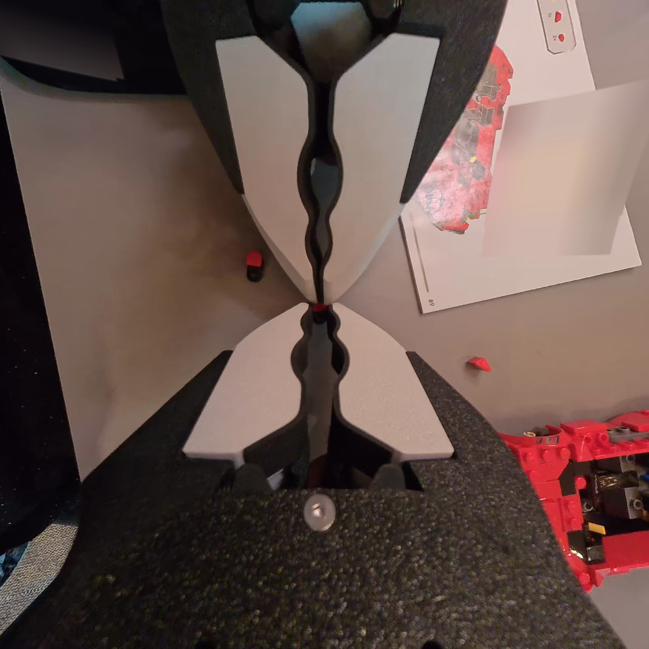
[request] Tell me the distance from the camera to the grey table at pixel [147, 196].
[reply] 5.8 inches.
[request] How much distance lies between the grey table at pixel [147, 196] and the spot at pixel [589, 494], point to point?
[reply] 10.7 inches.
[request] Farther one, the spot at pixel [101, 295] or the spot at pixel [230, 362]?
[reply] The spot at pixel [101, 295].
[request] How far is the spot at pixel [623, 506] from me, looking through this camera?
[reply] 5.6 inches.
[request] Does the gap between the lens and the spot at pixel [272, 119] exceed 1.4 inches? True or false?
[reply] True.
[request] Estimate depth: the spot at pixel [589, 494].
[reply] 5.2 inches.
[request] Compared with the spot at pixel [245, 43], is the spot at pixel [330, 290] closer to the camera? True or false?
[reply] False.
